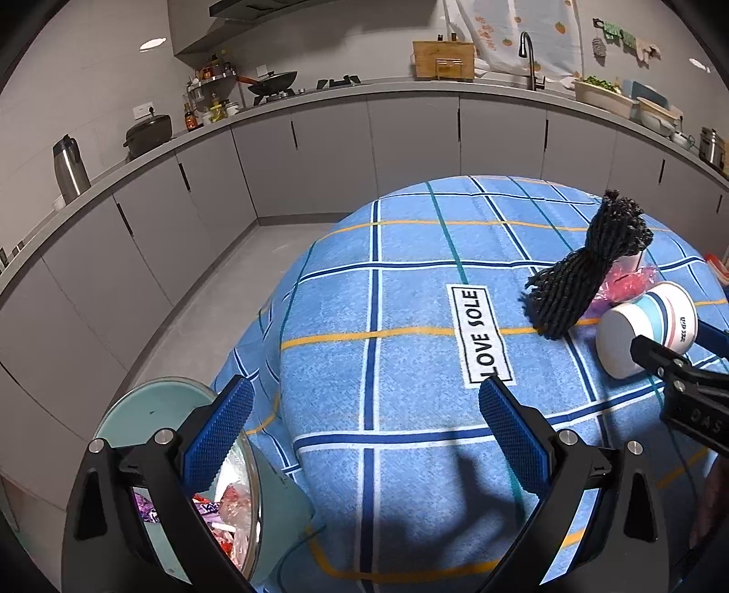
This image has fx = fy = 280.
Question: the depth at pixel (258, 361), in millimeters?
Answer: 392 millimeters

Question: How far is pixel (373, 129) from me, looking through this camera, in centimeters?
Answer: 118.1 centimeters

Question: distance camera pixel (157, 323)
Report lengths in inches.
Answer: 41.3 inches

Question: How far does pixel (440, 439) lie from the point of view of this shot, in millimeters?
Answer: 139 millimeters

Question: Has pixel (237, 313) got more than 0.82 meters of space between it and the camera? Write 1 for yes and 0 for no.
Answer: 1

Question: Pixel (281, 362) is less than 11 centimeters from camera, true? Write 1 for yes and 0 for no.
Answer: 0

